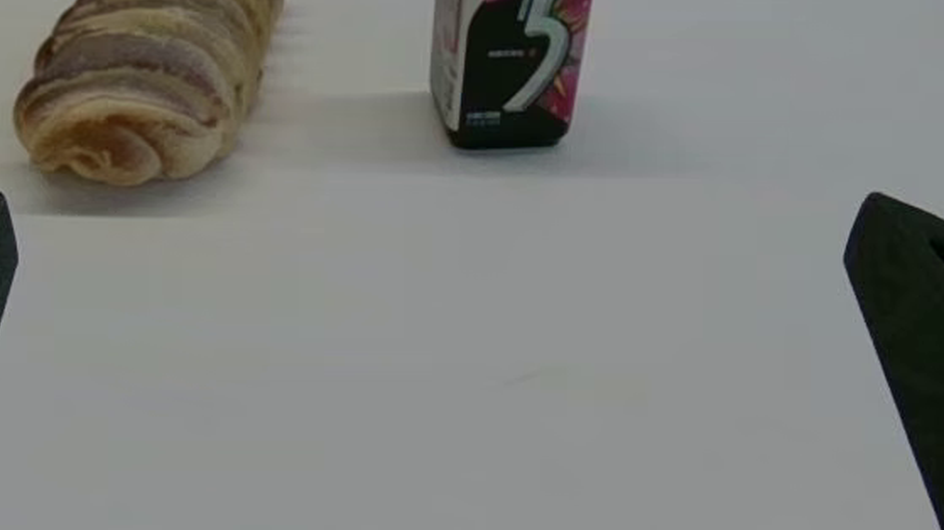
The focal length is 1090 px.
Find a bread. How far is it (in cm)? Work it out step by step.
Pixel: (147, 68)
Opposite edges: (69, 8), (255, 93)
Size in the image = sqrt((255 - 69)^2 + (93 - 8)^2) = 205 px
Actual size ≈ 6.6 cm
Depth = focal length * actual size / size in the image = 1090 * 6.6 / 205 = 35.1 cm
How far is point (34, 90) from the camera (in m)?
0.329
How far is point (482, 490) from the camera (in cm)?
25.4
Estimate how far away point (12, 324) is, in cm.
29.6
